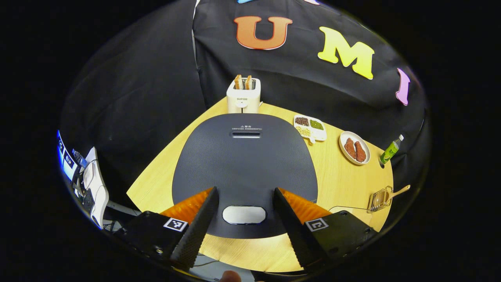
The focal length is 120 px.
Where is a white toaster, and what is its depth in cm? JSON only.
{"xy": [243, 98], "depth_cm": 37.5}
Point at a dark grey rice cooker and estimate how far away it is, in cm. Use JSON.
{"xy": [244, 156], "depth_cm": 17.0}
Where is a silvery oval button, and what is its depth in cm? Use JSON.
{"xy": [244, 215], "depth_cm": 12.6}
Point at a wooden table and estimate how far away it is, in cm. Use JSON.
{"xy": [340, 180], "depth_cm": 31.7}
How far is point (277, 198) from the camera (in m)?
0.13
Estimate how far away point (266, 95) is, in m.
0.67
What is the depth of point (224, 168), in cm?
16.0
